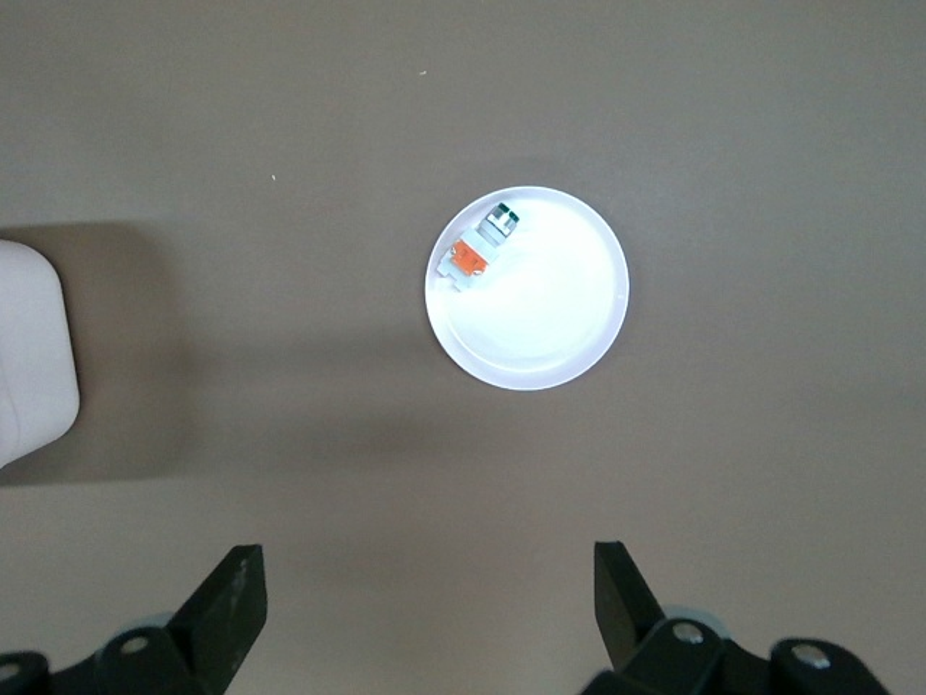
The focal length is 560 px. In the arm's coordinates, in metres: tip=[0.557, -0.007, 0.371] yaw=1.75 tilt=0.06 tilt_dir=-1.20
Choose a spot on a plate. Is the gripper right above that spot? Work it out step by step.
Plate: at (544, 312)
Where the gripper would land: (475, 363)
Gap right in the picture ≈ 0.064 m
Gap up in the picture ≈ 0.047 m
Picture right, in the arm's axes = (cos(yaw), sin(yaw)) = (cos(1.75), sin(1.75)) = (-0.178, 0.984)
Picture up, in the arm's axes = (-sin(yaw), cos(yaw)) = (-0.984, -0.178)
Move = gap right × picture right + gap up × picture up = 0.064 × (-0.178, 0.984) + 0.047 × (-0.984, -0.178) = (-0.058, 0.055) m
New position = tip + move = (0.557, -0.007) + (-0.058, 0.055) = (0.499, 0.048) m
Distance to move = √((-0.058)² + 0.055²) = 0.080 m
Lined up (within 0.02 m)? 0.080 ≥ 0.02, so no
